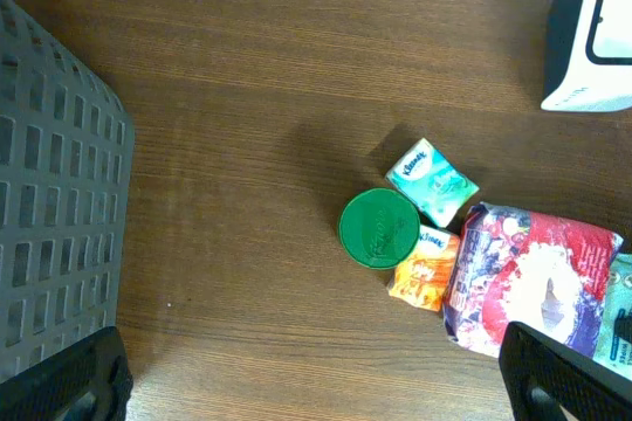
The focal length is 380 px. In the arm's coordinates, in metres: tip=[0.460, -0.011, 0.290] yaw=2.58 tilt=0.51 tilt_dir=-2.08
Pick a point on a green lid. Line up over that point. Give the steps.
Green lid: pixel (378, 226)
Going straight down, the gripper lands at: (324, 258)
Error right in the picture ≈ 0.044 m
Error up in the picture ≈ 0.033 m
Picture right, in the arm's axes = (cos(yaw), sin(yaw)) = (cos(2.58), sin(2.58)) = (-0.846, 0.533)
Picture up, in the arm's axes = (-sin(yaw), cos(yaw)) = (-0.533, -0.846)
Move = error right × picture right + error up × picture up = 0.044 × (-0.846, 0.533) + 0.033 × (-0.533, -0.846) = (-0.055, -0.004) m
Target = tip + move = (0.460, -0.011) + (-0.055, -0.004) = (0.405, -0.015) m
Length of the move = √((-0.055)² + (-0.004)²) = 0.055 m
Lined up already (within 0.02 m)? 0.055 ≥ 0.02, so no
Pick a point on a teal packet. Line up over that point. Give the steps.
Teal packet: pixel (423, 176)
Going straight down, the gripper lands at: (324, 258)
Error right in the picture ≈ 0.093 m
Error up in the picture ≈ 0.082 m
Picture right, in the arm's axes = (cos(yaw), sin(yaw)) = (cos(2.58), sin(2.58)) = (-0.846, 0.533)
Picture up, in the arm's axes = (-sin(yaw), cos(yaw)) = (-0.533, -0.846)
Move = error right × picture right + error up × picture up = 0.093 × (-0.846, 0.533) + 0.082 × (-0.533, -0.846) = (-0.122, -0.020) m
Target = tip + move = (0.460, -0.011) + (-0.122, -0.020) = (0.338, -0.031) m
Length of the move = √((-0.122)² + (-0.020)²) = 0.124 m
Lined up already (within 0.02 m)? 0.124 ≥ 0.02, so no
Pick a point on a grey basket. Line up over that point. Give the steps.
Grey basket: pixel (38, 135)
Going straight down, the gripper lands at: (324, 258)
Error right in the picture ≈ -0.189 m
Error up in the picture ≈ 0.090 m
Picture right, in the arm's axes = (cos(yaw), sin(yaw)) = (cos(2.58), sin(2.58)) = (-0.846, 0.533)
Picture up, in the arm's axes = (-sin(yaw), cos(yaw)) = (-0.533, -0.846)
Move = error right × picture right + error up × picture up = -0.189 × (-0.846, 0.533) + 0.090 × (-0.533, -0.846) = (0.112, -0.177) m
Target = tip + move = (0.460, -0.011) + (0.112, -0.177) = (0.572, -0.188) m
Length of the move = √(0.112² + (-0.177)²) = 0.209 m
Lined up already (within 0.02 m)? 0.209 ≥ 0.02, so no
